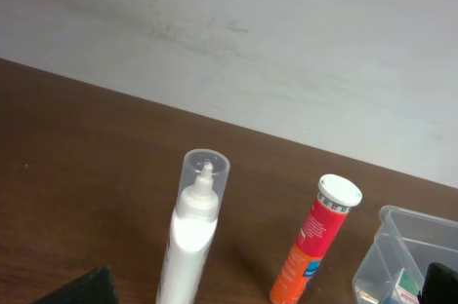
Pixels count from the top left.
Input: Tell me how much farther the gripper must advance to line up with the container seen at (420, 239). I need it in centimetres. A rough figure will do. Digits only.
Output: 19
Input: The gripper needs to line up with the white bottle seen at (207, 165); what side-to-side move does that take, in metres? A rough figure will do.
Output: left: 0.04
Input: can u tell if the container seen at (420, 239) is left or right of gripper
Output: right
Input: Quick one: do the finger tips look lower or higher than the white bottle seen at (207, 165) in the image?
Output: lower
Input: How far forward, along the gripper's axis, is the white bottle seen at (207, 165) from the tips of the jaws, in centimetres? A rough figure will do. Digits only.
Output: 11
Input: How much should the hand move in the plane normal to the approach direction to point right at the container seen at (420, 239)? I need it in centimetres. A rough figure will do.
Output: right: 15, down: 14
